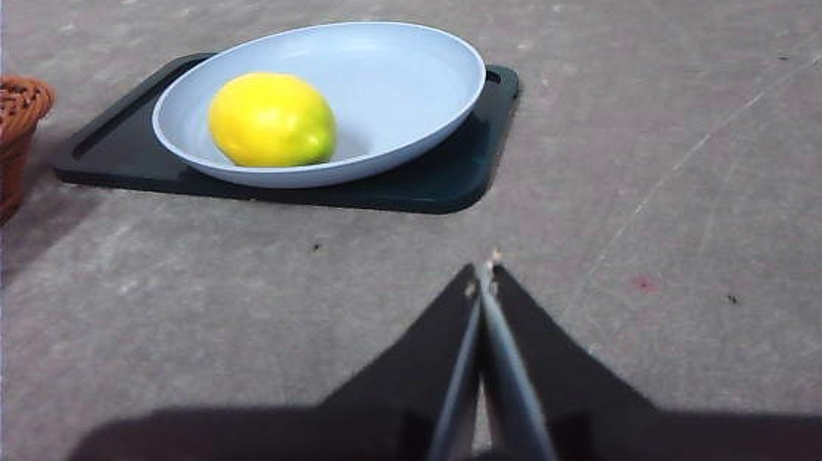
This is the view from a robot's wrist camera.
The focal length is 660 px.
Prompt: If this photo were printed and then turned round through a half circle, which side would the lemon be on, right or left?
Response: right

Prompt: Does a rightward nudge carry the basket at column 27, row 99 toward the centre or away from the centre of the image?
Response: toward the centre

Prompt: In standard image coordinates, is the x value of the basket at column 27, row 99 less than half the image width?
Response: yes

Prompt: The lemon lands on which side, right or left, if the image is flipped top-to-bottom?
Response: left

